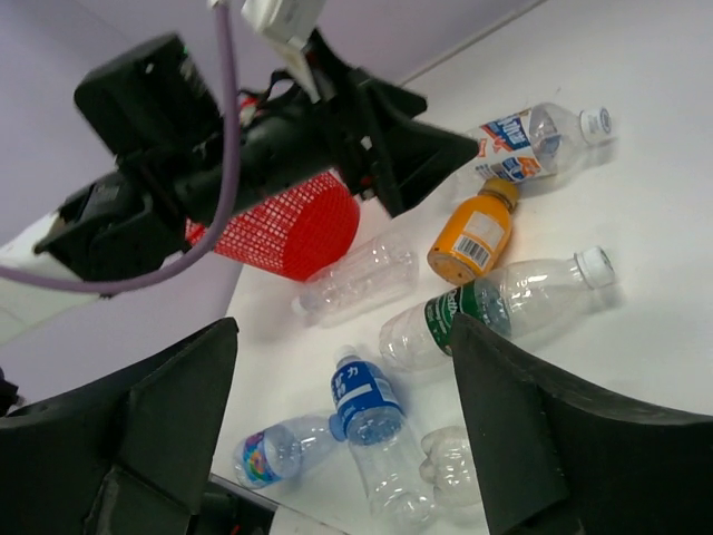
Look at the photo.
A person stands across from the camera looking straight at it. To that person, is the colourful blue label at 259,470 on the right or left side of the orange-filled bottle at 469,245?
Answer:
Right.
If a cursor that belongs on the green label at 479,300 sat on the colourful blue label at 259,470 instead, which way would it be off, right or left?
Answer:
Left.
Which direction, right or left, do you sweep the green label at 479,300 to get it closer to the gripper, as the camera sees it?
Answer:
Left.
